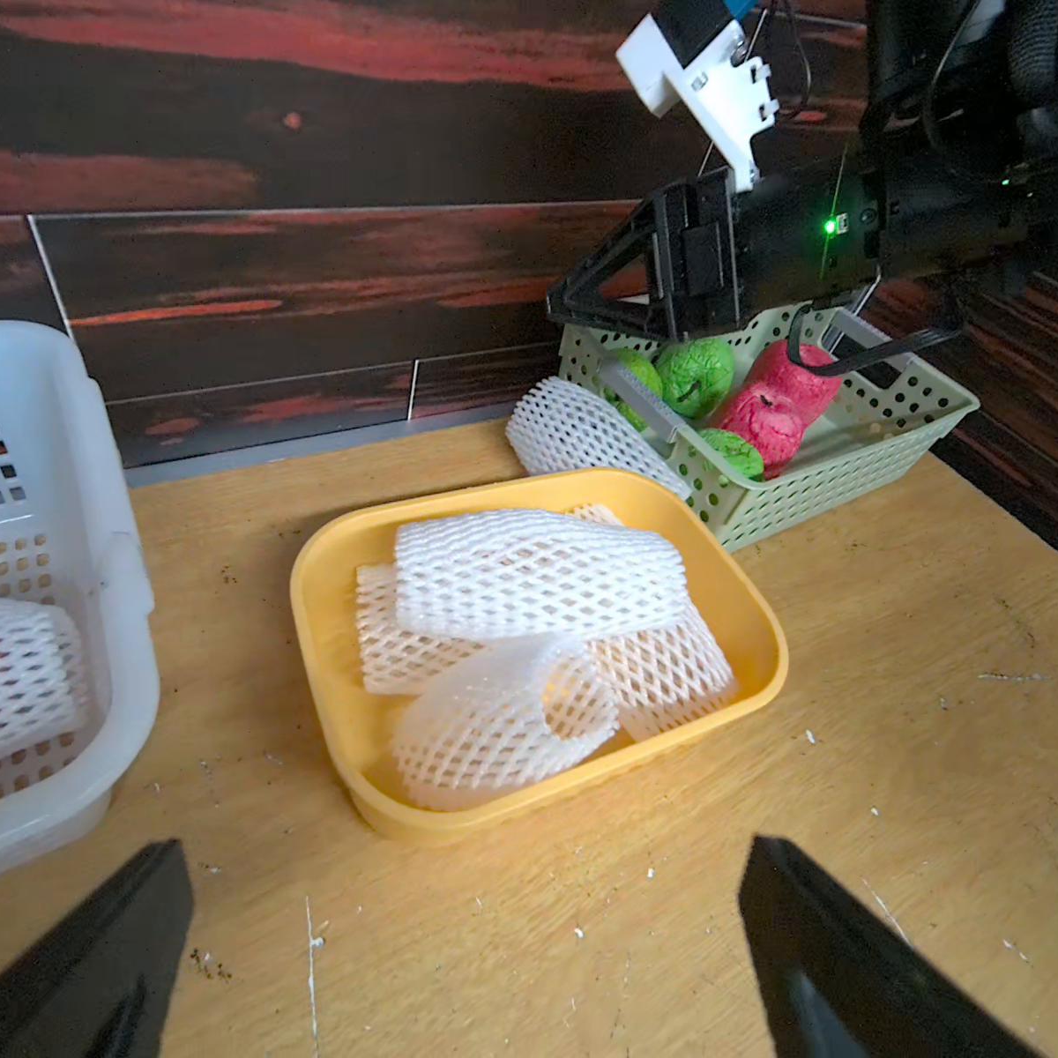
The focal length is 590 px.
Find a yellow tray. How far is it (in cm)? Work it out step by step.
Location: (354, 541)
Edge pixels: (473, 488), (592, 782)
Size in pixels = √((592 - 473)² + (782 - 488)²) = 317 px
True size ≈ 16.3 cm
Distance from the camera = focal length · true size / size in pixels = 590 · 16.3 / 317 = 30.3 cm
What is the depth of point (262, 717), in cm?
30.8
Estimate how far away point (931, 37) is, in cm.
21.6
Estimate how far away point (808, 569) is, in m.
0.45
